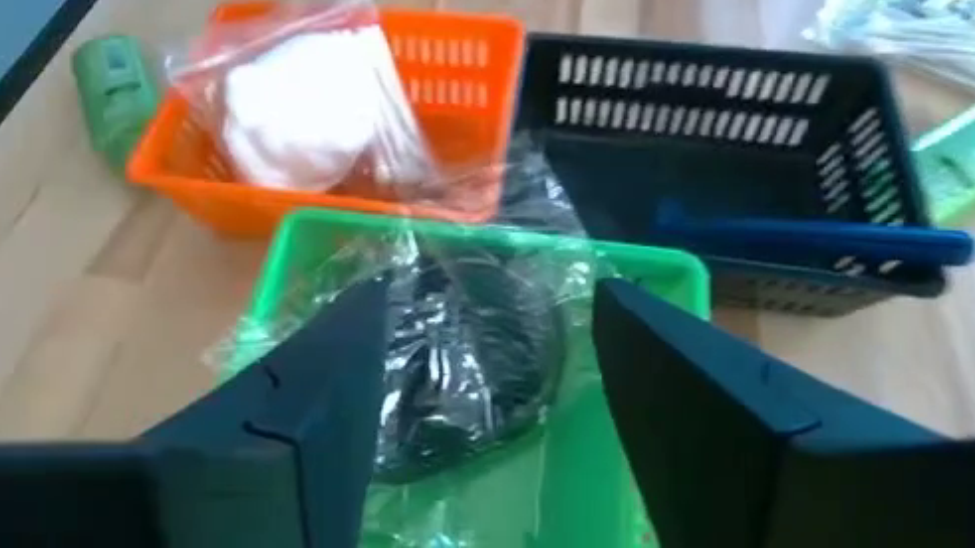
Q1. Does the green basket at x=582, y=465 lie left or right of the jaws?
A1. Relative to the end effector, the green basket at x=582, y=465 falls on the right.

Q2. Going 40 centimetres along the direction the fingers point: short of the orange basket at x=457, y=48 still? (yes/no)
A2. No

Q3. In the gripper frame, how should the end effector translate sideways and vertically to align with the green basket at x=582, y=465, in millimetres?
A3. The alignment correction needed for the green basket at x=582, y=465 in the gripper frame is 41 millimetres right and 121 millimetres down.

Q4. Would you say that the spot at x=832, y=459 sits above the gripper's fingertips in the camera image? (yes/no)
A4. No.

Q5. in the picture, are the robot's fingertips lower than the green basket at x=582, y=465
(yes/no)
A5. No.

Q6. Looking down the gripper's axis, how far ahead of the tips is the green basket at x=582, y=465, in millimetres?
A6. Along where the gripper points, the separation between its tips and the green basket at x=582, y=465 is 87 millimetres.

